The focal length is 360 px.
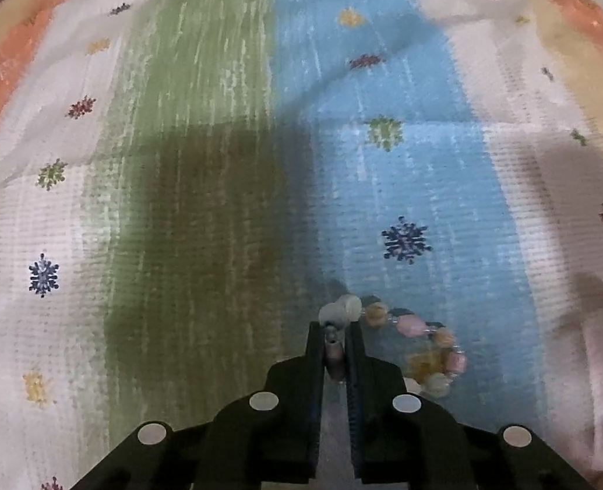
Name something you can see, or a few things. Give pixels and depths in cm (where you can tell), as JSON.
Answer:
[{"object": "bead bracelet", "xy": [409, 340]}, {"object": "cloth", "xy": [188, 125], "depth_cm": 18.2}]

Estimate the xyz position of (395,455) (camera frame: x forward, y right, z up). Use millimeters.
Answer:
(64, 19, -44)

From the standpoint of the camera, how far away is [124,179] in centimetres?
17.0

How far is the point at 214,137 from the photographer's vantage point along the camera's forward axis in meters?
0.179

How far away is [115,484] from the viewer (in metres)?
0.051

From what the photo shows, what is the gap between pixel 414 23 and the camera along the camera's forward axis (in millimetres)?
212

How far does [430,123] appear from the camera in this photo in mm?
179

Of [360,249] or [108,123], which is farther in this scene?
[108,123]

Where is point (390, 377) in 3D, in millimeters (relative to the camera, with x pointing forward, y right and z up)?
(89, 23, -35)

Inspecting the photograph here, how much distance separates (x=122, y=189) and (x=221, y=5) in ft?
0.531

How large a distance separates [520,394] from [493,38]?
0.238 meters

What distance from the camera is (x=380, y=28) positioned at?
210mm

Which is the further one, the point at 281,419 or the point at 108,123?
the point at 108,123

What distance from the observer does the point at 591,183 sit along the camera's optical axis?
16.6 cm

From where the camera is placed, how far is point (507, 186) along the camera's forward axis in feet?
0.544

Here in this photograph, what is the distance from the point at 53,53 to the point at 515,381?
38.8 cm

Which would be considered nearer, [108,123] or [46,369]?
[46,369]

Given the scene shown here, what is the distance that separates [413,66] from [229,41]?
119 millimetres
